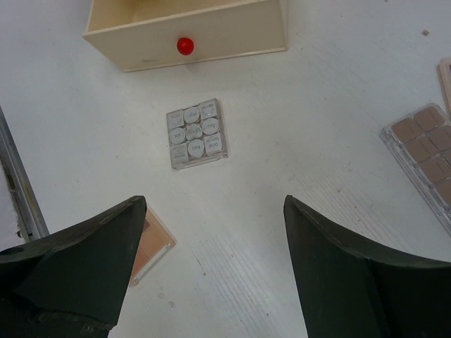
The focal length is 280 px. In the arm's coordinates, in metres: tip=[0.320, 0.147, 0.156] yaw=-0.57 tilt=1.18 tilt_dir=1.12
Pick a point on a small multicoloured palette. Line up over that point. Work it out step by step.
Small multicoloured palette: at (196, 135)
Going straight down, the gripper lands at: (258, 226)
Error right in the image: about -0.066 m
Error up in the image: about 0.101 m
Image right, in the arm's axes = (cos(yaw), sin(yaw)) = (cos(-0.57), sin(-0.57)) = (0.842, -0.540)
Image up, in the arm's axes = (-sin(yaw), cos(yaw)) = (0.540, 0.842)
Move = error right * image right + error up * image up = -0.066 * (0.842, -0.540) + 0.101 * (0.540, 0.842) = (-0.001, 0.121) m
Target = tip + move = (0.320, 0.147) + (-0.001, 0.121) = (0.319, 0.268) m
Distance to move = sqrt((-0.001)^2 + 0.121^2) = 0.121 m
Lined up already (within 0.02 m)? 0.121 >= 0.02, so no
